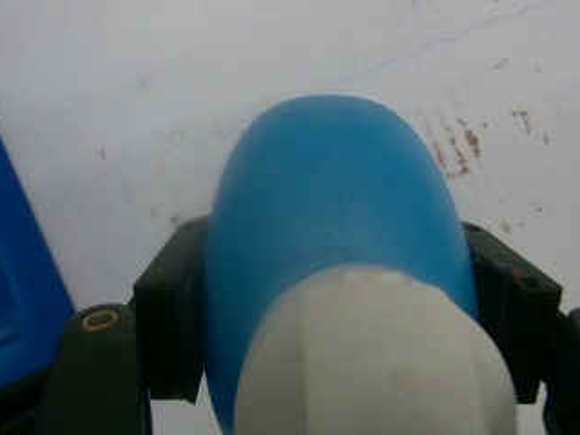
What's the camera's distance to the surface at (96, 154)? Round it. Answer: Roughly 23cm.
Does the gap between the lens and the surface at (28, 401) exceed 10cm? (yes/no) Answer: No.
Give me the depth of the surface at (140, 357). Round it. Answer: It's roughly 6cm from the lens.
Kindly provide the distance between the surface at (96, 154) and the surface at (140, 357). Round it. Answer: My estimate is 20cm.
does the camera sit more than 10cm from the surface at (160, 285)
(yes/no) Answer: No.
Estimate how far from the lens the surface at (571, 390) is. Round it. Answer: That's 6cm.
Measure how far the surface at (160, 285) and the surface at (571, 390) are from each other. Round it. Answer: 7cm or so.
